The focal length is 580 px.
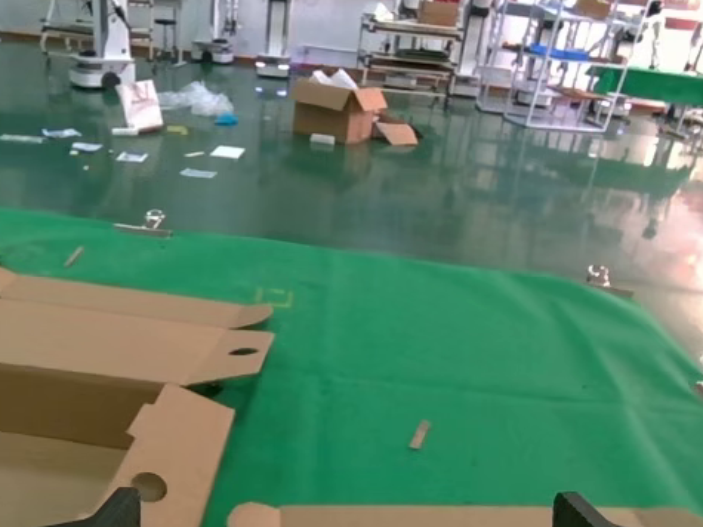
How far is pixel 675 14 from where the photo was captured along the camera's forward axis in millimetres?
5446

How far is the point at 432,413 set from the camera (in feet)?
1.579

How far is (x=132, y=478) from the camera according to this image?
30.1 centimetres

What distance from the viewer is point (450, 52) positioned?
5473mm

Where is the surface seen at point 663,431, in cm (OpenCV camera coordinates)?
(26.0, 14.0, 50.0)

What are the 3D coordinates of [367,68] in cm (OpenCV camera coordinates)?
(14.9, -185.3, 551.3)

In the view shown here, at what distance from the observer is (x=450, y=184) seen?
11.808 ft

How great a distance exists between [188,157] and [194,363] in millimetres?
3164

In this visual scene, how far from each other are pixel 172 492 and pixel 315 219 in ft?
8.477

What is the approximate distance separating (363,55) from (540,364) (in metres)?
5.412

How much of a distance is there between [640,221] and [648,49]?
2.664 m

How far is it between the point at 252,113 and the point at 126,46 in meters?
1.171

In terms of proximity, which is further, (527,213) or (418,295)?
(527,213)

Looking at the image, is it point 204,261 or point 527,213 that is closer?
point 204,261

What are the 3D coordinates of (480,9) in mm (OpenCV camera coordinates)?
(1167, -2314, 5317)

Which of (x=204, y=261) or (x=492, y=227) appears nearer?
(x=204, y=261)

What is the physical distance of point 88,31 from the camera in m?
5.161

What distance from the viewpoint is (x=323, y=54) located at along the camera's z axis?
5.816m

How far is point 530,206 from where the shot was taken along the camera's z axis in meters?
3.401

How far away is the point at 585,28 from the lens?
5.064m

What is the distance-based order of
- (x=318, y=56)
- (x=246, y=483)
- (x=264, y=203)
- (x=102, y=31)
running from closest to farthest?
(x=246, y=483)
(x=264, y=203)
(x=102, y=31)
(x=318, y=56)

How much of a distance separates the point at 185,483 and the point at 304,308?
30.3 centimetres

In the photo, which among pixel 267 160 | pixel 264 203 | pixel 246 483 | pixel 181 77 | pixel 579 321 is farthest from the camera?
pixel 181 77
